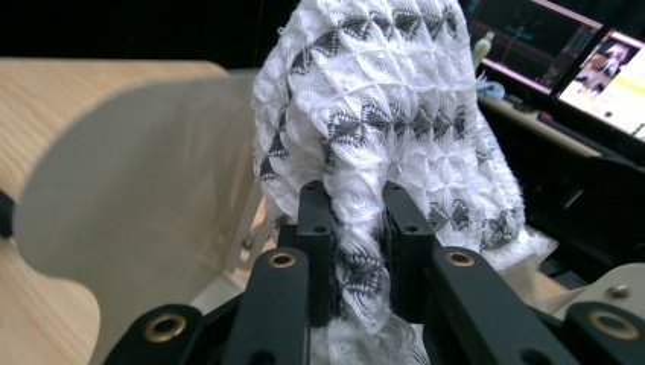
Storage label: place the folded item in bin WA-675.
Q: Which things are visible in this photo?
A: Cloth, gripper, monitors, bottle, pale curved panel, wood-toned surface
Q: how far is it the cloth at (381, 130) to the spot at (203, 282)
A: 199 millimeters
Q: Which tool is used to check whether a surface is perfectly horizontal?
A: A spirit level
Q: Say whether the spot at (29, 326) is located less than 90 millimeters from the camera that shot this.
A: no
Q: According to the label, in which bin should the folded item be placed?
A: WA-675
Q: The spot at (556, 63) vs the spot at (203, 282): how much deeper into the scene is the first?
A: 1352 millimeters
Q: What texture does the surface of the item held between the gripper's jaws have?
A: Raised, woven and bumpy
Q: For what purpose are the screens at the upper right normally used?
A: Displaying computer images and information
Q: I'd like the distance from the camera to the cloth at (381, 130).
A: 92 millimeters
